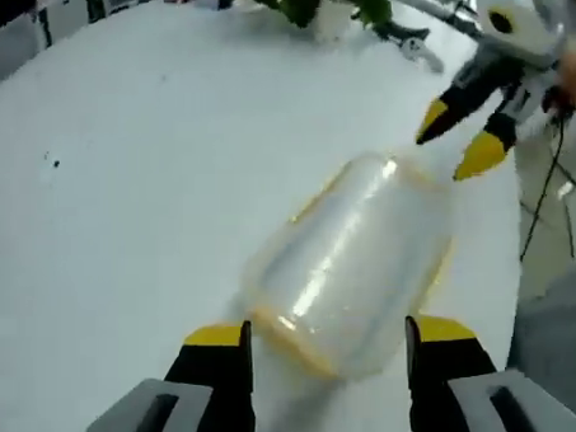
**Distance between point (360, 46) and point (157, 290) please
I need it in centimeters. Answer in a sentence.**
The distance separating point (360, 46) and point (157, 290) is roughly 66.1 cm.

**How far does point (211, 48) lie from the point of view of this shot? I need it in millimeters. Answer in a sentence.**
Measured from the camera, point (211, 48) is 438 mm away.

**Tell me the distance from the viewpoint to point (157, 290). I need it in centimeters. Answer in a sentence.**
The distance between the lens and point (157, 290) is 20.7 cm.

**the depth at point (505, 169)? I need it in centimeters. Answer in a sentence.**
Point (505, 169) appears at a camera distance of 39.2 cm.

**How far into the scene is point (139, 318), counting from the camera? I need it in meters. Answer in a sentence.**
From the viewpoint of this photo, point (139, 318) is 0.191 m away.

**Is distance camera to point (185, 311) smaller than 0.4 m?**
Yes.

